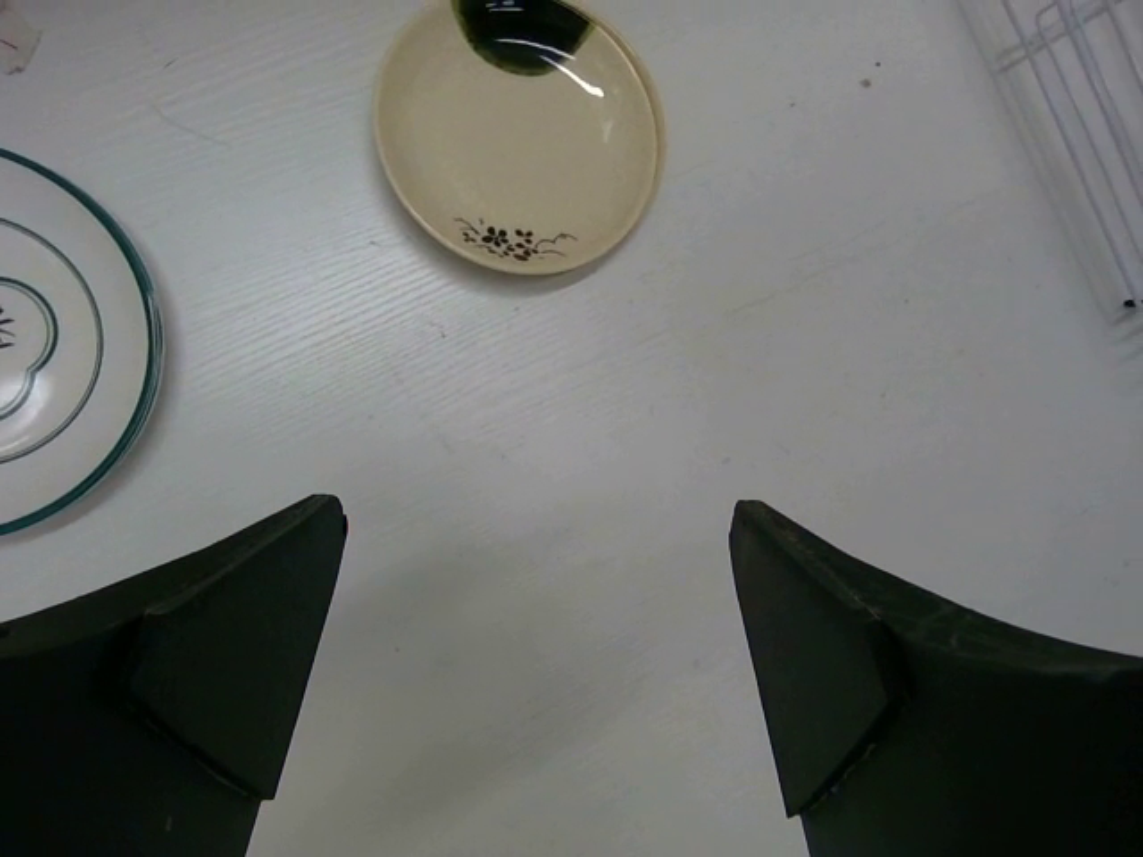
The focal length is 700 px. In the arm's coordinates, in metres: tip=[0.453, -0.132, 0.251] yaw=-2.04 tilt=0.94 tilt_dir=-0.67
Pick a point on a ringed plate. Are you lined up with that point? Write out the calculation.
Ringed plate: pixel (54, 340)
Spot straight below the gripper: (441, 481)
Offset right in the picture ≈ -0.182 m
Offset up in the picture ≈ 0.068 m
Picture right, in the arm's axes = (cos(yaw), sin(yaw)) = (cos(-2.04), sin(-2.04)) = (-0.452, -0.892)
Picture up, in the arm's axes = (-sin(yaw), cos(yaw)) = (0.892, -0.452)
Move = offset right * picture right + offset up * picture up = -0.182 * (-0.452, -0.892) + 0.068 * (0.892, -0.452) = (0.143, 0.132) m
Goal = tip + move = (0.453, -0.132) + (0.143, 0.132) = (0.596, 0.000) m
Length of the move = sqrt(0.143^2 + 0.132^2) = 0.195 m
Lined up (within 0.02 m)? 0.195 >= 0.02, so no
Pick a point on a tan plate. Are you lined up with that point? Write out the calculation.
Tan plate: pixel (518, 152)
Spot straight below the gripper: (441, 481)
Offset right in the picture ≈ 0.040 m
Offset up in the picture ≈ 0.177 m
Picture right, in the arm's axes = (cos(yaw), sin(yaw)) = (cos(-2.04), sin(-2.04)) = (-0.452, -0.892)
Picture up, in the arm's axes = (-sin(yaw), cos(yaw)) = (0.892, -0.452)
Move = offset right * picture right + offset up * picture up = 0.040 * (-0.452, -0.892) + 0.177 * (0.892, -0.452) = (0.140, -0.116) m
Goal = tip + move = (0.453, -0.132) + (0.140, -0.116) = (0.593, -0.248) m
Length of the move = sqrt(0.140^2 + (-0.116)^2) = 0.182 m
Lined up (within 0.02 m)? 0.182 >= 0.02, so no
